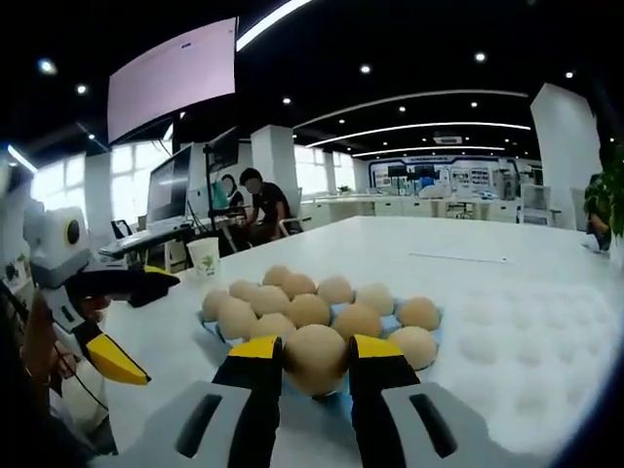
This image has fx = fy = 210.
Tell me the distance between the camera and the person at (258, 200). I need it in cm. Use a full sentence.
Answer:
Relative to the camera, the person at (258, 200) sits at a depth of 216 centimeters.
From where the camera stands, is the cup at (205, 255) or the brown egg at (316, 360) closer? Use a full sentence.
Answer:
Between the cup at (205, 255) and the brown egg at (316, 360), the one that comes first in depth is the brown egg.
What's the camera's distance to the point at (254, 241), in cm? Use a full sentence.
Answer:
The point at (254, 241) sits 193 centimeters from the camera.
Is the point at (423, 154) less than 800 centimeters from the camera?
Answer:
Yes
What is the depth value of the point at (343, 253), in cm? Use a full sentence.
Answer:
From where the picture was taken, the point at (343, 253) is about 50 centimeters away.
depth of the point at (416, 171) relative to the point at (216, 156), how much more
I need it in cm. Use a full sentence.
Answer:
In this image, the point at (416, 171) is behind the point at (216, 156) by roughly 323 centimeters.
